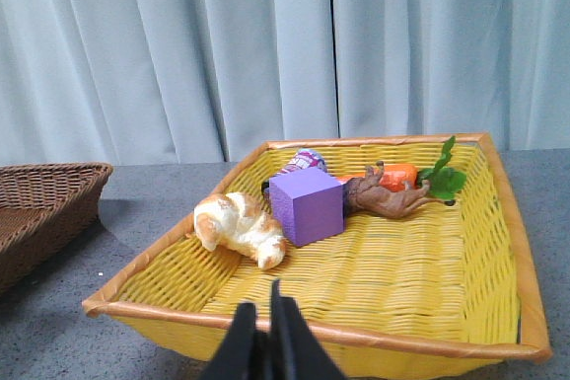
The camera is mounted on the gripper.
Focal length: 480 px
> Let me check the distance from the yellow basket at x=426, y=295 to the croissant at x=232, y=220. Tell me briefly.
The Euclidean distance from the yellow basket at x=426, y=295 to the croissant at x=232, y=220 measures 185 millimeters.
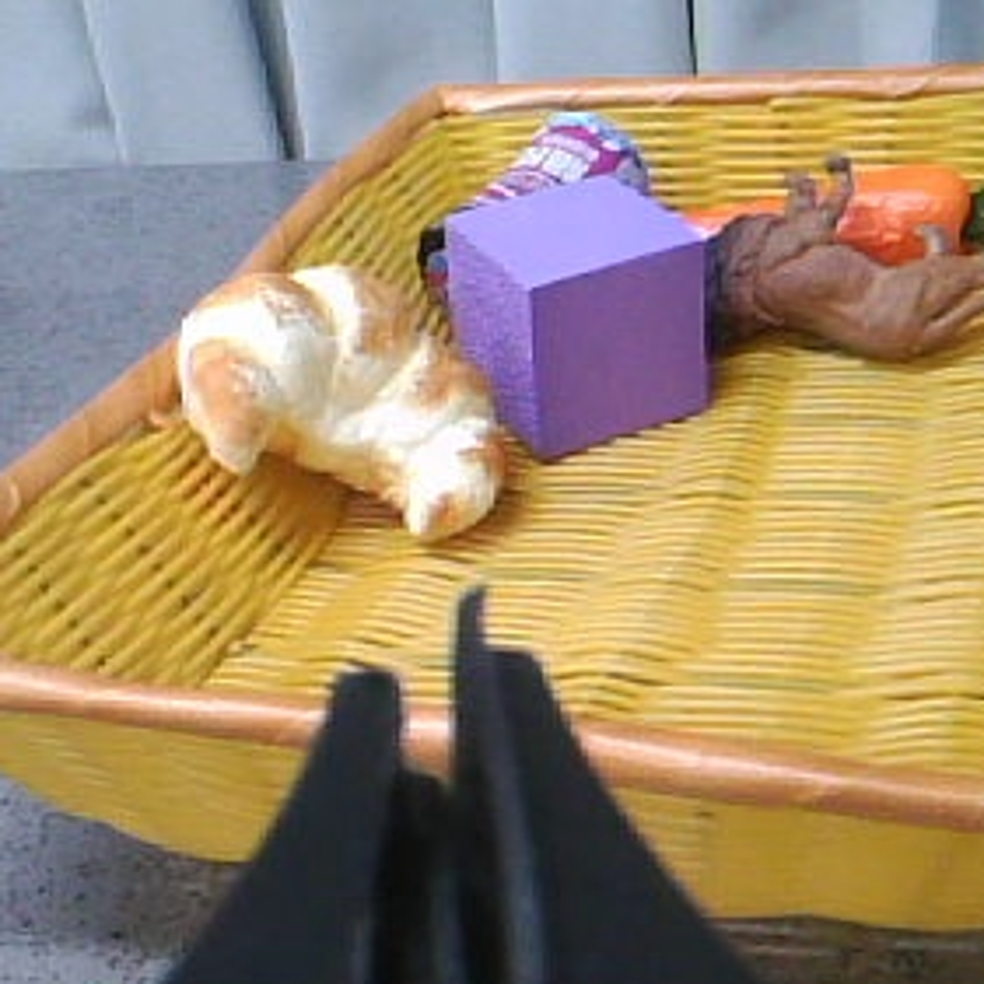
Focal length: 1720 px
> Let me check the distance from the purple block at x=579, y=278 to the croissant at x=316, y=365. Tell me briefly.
The Euclidean distance from the purple block at x=579, y=278 to the croissant at x=316, y=365 measures 81 millimeters.
